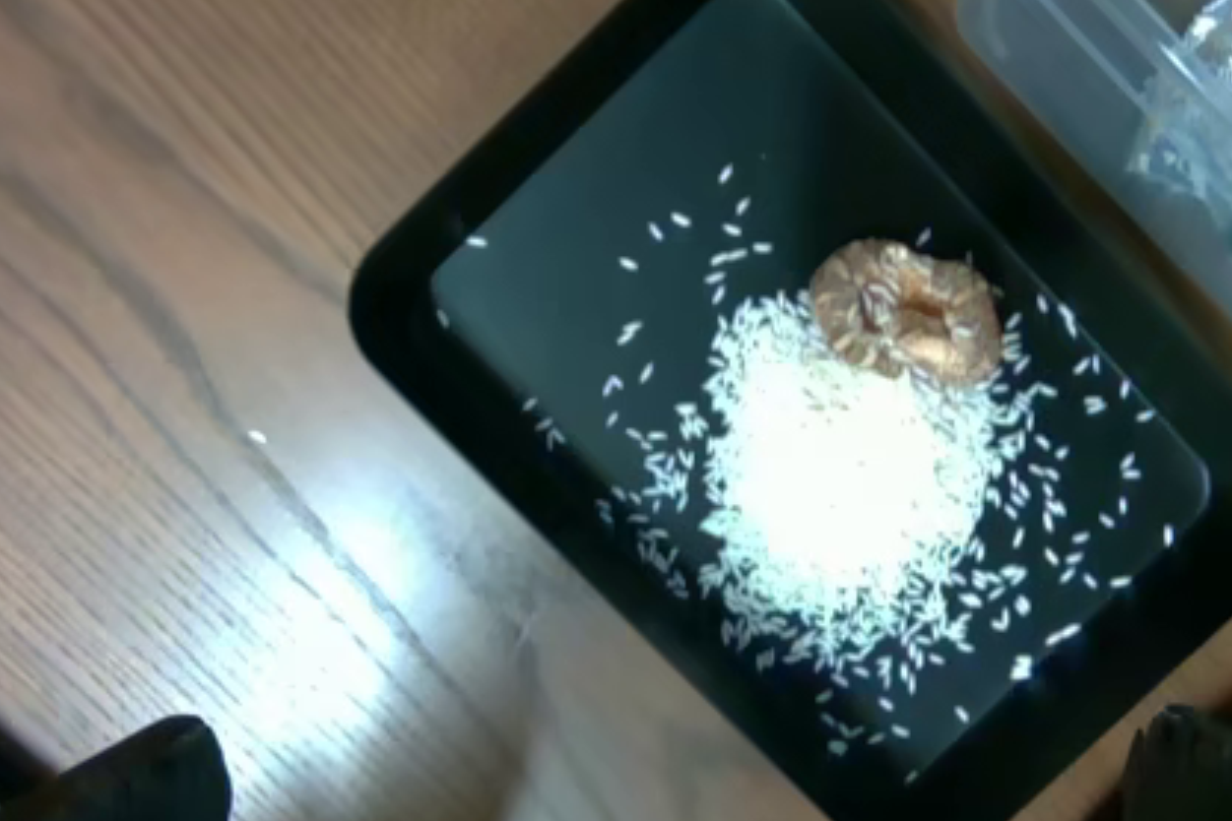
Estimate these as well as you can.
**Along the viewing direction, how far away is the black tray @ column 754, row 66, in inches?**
12.5 inches

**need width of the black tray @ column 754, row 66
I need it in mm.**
196 millimeters

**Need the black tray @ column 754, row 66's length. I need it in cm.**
27.9 centimeters

